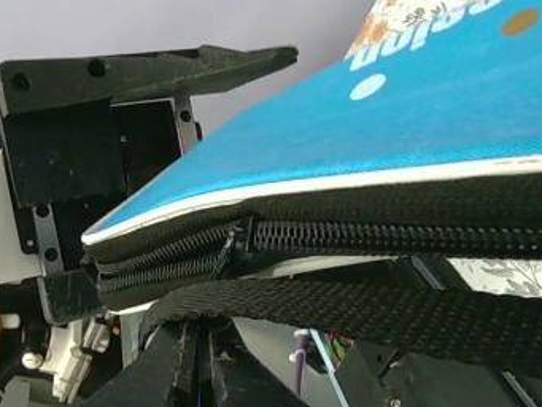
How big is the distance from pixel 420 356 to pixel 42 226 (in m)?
0.32

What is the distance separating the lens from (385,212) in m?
0.11

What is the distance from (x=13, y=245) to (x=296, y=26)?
0.57 metres

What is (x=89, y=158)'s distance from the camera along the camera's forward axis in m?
0.26

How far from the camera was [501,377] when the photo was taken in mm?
408

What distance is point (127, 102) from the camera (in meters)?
0.26

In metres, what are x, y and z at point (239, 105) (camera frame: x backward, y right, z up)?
(-0.801, -0.042, 0.124)

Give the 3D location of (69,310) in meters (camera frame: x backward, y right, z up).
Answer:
(-0.250, -0.084, -0.045)

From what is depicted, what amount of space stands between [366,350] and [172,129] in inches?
12.02

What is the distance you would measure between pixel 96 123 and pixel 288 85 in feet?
1.80

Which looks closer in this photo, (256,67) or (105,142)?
(256,67)

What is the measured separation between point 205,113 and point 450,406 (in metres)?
0.50

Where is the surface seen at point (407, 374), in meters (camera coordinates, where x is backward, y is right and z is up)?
(-0.473, 0.101, -0.128)

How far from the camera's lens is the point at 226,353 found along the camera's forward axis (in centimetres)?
10.4

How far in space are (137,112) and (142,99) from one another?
2.8 centimetres

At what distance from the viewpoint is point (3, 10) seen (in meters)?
0.67

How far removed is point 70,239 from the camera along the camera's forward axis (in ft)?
0.85

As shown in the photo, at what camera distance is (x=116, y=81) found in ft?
0.84

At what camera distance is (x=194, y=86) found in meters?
0.26
